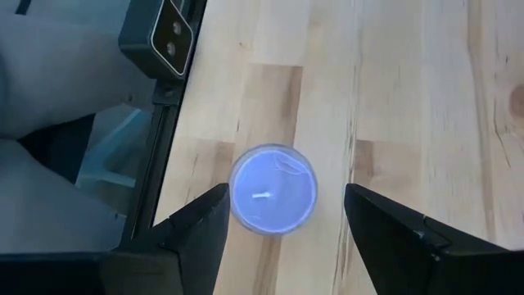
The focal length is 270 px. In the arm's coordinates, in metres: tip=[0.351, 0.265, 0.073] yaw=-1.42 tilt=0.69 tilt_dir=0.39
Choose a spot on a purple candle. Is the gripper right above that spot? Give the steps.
Purple candle: pixel (273, 188)
Spot straight below the gripper: (300, 204)
Offset right in the picture: about -0.016 m
Offset up in the picture: about 0.008 m
Picture right, in the arm's axes = (cos(yaw), sin(yaw)) = (cos(-1.42), sin(-1.42)) = (0.150, -0.989)
Picture up, in the arm's axes = (-sin(yaw), cos(yaw)) = (0.989, 0.150)
Move = offset right * picture right + offset up * picture up = -0.016 * (0.150, -0.989) + 0.008 * (0.989, 0.150) = (0.006, 0.017) m
New position = tip + move = (0.351, 0.265) + (0.006, 0.017) = (0.357, 0.282) m
Distance to move = sqrt(0.006^2 + 0.017^2) = 0.018 m
Lined up (within 0.02 m)? 0.018 < 0.02, so yes
